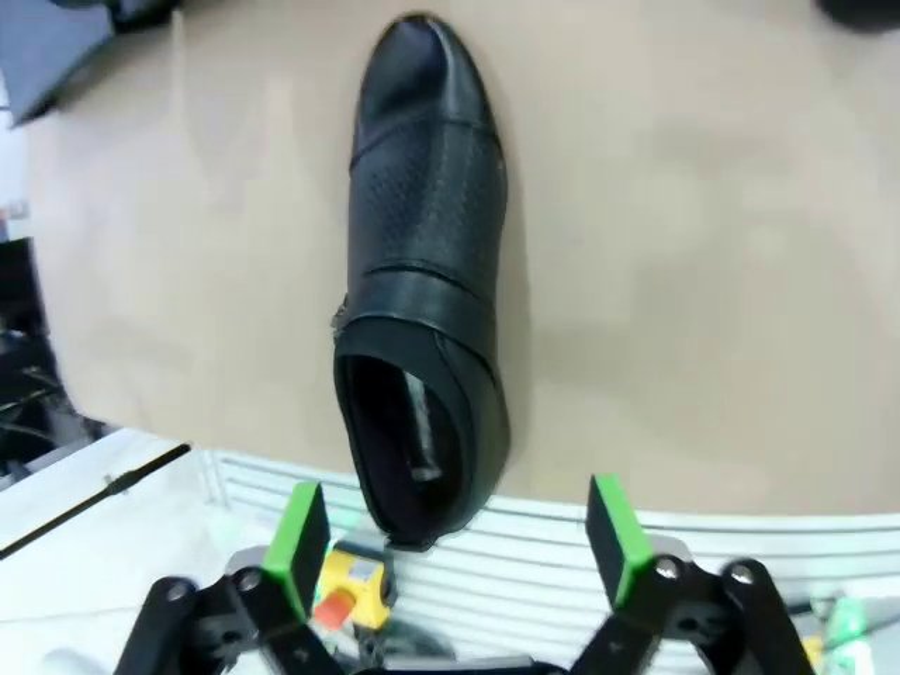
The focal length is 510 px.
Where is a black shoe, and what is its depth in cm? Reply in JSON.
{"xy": [395, 355], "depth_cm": 20.6}
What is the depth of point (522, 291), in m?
0.278
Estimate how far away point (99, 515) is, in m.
0.698
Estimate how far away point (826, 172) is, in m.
0.197
